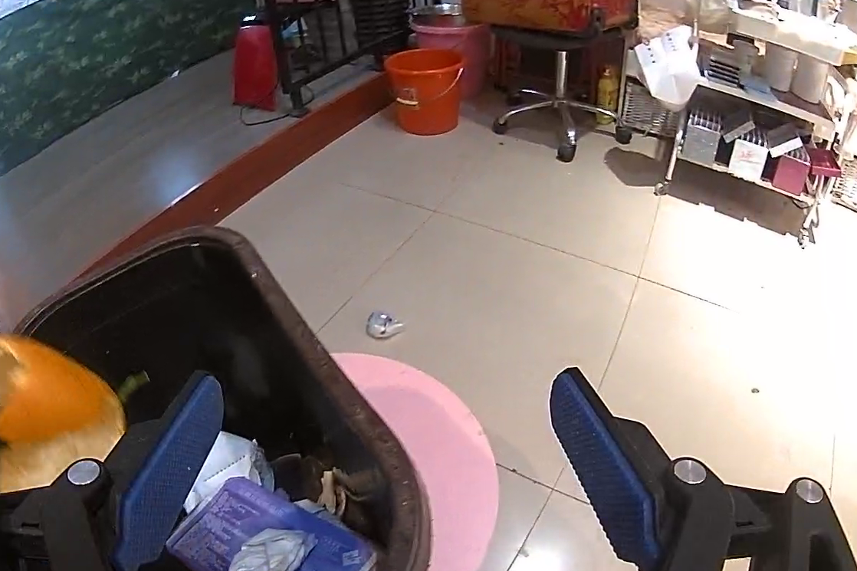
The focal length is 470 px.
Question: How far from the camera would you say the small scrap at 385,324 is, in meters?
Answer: around 0.991 meters

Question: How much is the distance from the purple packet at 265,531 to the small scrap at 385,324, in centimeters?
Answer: around 71.0 centimeters

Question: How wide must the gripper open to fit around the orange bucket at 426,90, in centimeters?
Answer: around 26.7 centimeters

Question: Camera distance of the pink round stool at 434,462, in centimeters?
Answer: around 47.3 centimeters

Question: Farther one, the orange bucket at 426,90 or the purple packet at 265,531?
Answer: the orange bucket

